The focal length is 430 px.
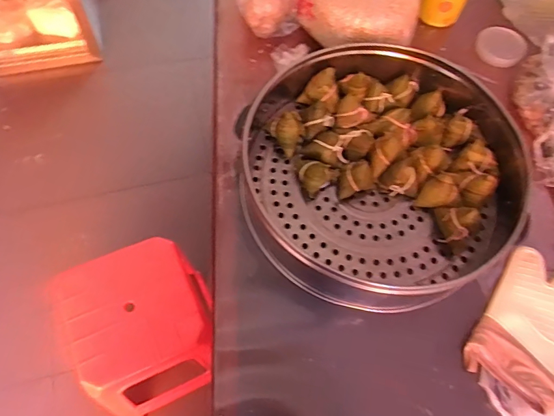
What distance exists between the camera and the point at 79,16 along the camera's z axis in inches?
68.96

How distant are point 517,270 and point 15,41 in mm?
2056

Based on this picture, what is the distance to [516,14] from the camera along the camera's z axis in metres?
0.985

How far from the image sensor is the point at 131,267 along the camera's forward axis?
38.51 inches

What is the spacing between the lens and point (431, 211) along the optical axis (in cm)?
76.4

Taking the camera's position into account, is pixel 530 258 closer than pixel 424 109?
Yes

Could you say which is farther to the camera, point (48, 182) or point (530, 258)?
point (48, 182)

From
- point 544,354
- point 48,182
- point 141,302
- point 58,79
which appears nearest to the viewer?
point 544,354

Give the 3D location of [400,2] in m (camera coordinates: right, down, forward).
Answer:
(0.228, -0.381, 0.796)

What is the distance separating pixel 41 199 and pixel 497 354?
1.521 meters

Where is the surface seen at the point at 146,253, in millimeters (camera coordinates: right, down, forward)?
(-307, 106, 1000)

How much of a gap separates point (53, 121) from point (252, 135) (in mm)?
1305

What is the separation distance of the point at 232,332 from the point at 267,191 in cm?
25.1

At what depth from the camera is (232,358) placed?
0.641 m

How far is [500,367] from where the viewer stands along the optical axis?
2.083ft

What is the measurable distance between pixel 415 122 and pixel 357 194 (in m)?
0.183

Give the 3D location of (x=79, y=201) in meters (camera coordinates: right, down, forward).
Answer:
(-0.720, -0.025, 1.556)

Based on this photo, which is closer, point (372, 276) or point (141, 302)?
point (372, 276)

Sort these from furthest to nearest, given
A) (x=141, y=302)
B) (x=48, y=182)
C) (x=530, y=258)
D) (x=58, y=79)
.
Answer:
(x=58, y=79), (x=48, y=182), (x=141, y=302), (x=530, y=258)

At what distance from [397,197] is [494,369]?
12.20 inches

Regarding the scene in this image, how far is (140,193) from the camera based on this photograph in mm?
1532

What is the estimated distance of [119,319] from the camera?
36.88 inches

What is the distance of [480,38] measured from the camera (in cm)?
96.6
